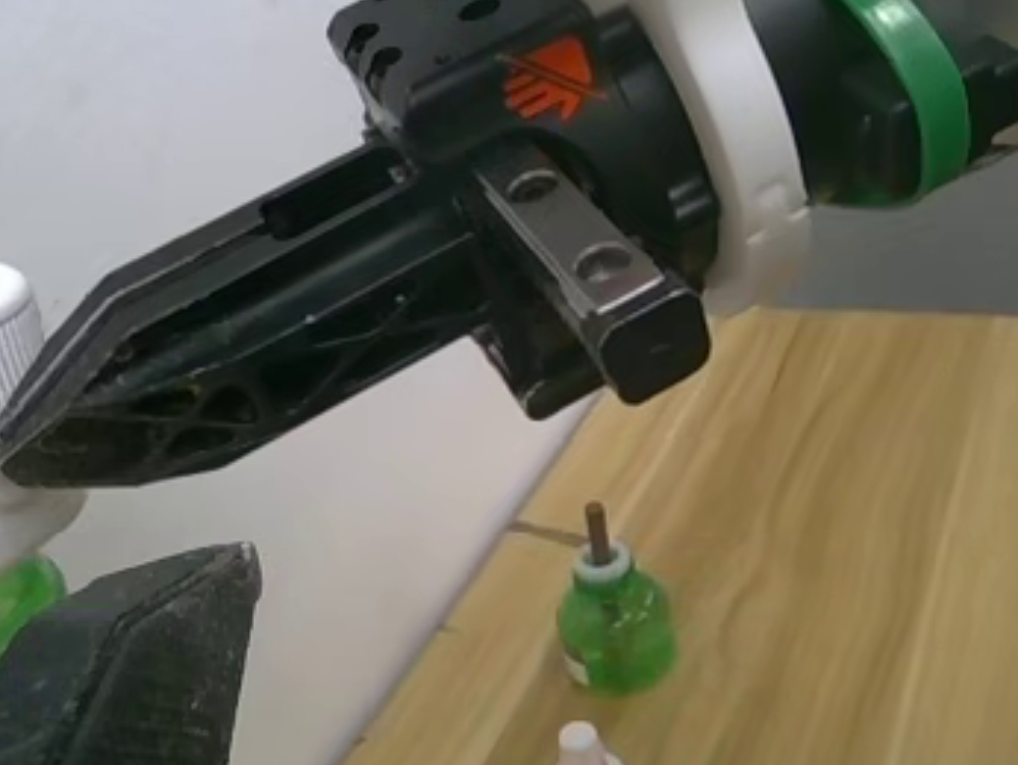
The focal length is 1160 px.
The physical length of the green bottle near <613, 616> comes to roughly 0.057 m.
